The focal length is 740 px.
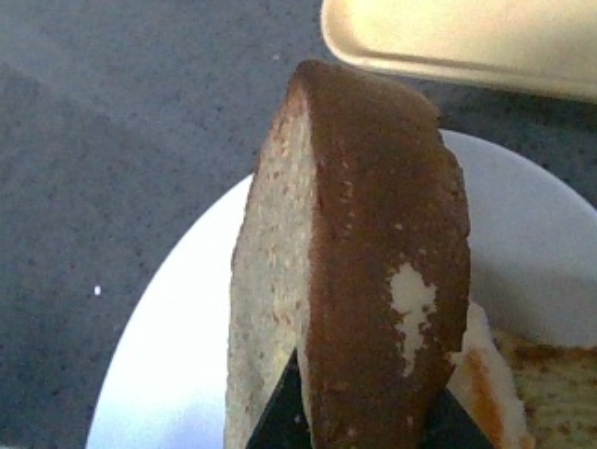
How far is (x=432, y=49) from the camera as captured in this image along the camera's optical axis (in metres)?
0.260

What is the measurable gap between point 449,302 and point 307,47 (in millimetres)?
242

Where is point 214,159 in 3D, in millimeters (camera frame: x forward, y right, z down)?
(328, -37, -29)

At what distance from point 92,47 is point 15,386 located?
0.666ft

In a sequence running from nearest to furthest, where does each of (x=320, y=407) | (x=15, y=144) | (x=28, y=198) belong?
(x=320, y=407)
(x=28, y=198)
(x=15, y=144)

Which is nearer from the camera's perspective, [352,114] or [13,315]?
[352,114]

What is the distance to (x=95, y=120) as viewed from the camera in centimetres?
41.4

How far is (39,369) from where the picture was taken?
37.1cm

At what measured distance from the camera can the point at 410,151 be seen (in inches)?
3.50

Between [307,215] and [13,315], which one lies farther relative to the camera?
[13,315]

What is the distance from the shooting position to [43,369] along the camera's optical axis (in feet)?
1.212

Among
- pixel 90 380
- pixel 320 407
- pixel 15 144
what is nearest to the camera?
pixel 320 407

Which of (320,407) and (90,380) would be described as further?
(90,380)

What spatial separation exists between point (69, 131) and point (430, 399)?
386 mm

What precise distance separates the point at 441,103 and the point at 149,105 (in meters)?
0.182

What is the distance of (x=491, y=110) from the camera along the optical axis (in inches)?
9.34

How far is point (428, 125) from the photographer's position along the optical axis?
9.4 cm

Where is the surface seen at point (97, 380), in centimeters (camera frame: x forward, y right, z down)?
(33.6, -9.0, 7.0)

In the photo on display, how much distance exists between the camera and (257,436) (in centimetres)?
7.7

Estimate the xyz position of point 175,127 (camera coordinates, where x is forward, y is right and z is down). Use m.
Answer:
(0.358, -0.060, -0.047)

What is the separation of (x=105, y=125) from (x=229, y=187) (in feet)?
0.414

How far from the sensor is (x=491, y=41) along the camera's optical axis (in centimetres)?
24.4

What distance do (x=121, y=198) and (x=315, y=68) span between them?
28.5 centimetres
